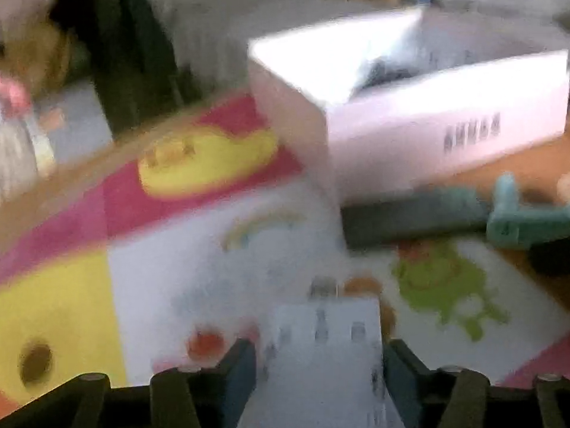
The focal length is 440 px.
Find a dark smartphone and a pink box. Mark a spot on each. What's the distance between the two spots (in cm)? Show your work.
Dark smartphone: pixel (428, 213), depth ≈ 24.5 cm
Pink box: pixel (494, 98), depth ≈ 26.3 cm
Gap in the image plane ≈ 9.4 cm
Depth gap = 26.3 − 24.5 = 1.8 cm
Straight-line distance = √(gap in the image plane² + depth gap²) = √(9.4² + 1.8²) = 9.6 cm
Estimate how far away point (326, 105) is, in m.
0.229
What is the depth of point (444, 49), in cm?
40.3
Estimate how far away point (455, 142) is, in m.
0.271
